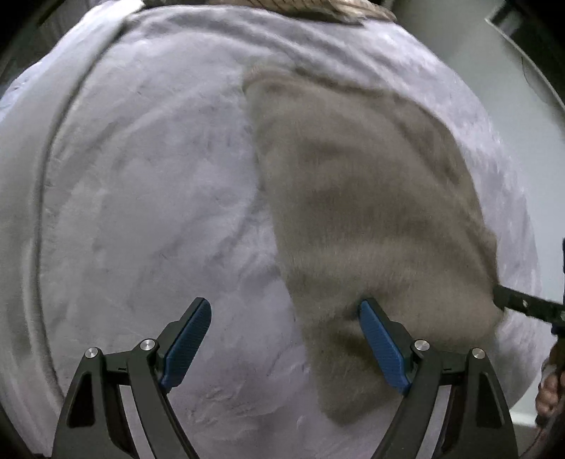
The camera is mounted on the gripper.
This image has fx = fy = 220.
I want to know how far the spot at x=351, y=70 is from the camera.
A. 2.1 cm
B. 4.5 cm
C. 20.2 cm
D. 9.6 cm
C

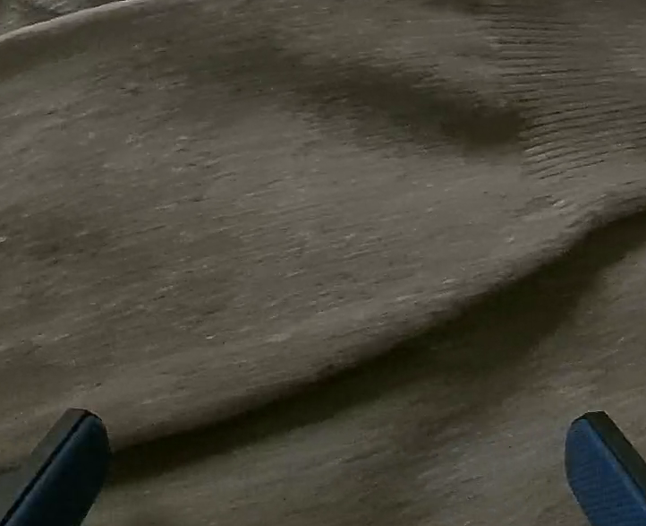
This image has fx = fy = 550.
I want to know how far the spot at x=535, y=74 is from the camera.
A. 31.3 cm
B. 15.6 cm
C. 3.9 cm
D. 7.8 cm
B

